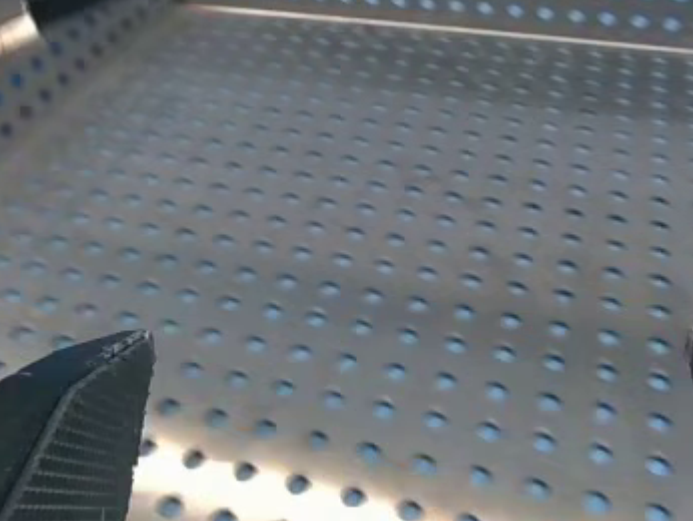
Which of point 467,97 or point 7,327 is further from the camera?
point 467,97

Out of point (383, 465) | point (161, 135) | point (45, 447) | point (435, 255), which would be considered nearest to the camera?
point (45, 447)

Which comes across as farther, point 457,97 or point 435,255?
point 457,97

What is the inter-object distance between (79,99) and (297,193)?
14.2 cm

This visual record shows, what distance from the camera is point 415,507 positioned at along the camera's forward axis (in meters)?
0.22

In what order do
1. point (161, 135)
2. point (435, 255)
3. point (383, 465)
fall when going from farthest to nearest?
point (161, 135)
point (435, 255)
point (383, 465)

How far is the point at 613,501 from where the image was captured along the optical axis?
218 millimetres

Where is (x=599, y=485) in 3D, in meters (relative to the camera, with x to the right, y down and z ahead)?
(0.071, 0.063, 0.222)

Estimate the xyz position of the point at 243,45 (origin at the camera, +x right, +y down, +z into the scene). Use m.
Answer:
(-0.057, -0.119, 0.439)

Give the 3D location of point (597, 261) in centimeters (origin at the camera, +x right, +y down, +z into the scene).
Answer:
(9.2, 0.0, 29.3)

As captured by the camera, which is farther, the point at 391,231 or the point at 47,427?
the point at 391,231

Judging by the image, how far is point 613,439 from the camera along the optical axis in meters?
0.23

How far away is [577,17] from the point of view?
422 mm

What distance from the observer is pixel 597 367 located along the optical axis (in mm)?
257

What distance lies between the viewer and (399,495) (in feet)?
0.73

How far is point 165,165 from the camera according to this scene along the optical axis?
1.156 ft

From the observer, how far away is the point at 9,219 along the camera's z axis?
0.33 meters

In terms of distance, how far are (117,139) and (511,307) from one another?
20.2 cm

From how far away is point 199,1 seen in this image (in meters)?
0.47

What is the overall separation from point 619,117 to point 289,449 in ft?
0.77

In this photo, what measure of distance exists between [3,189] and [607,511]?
273 millimetres

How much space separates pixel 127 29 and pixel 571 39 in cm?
24.1

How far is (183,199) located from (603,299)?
0.17 metres
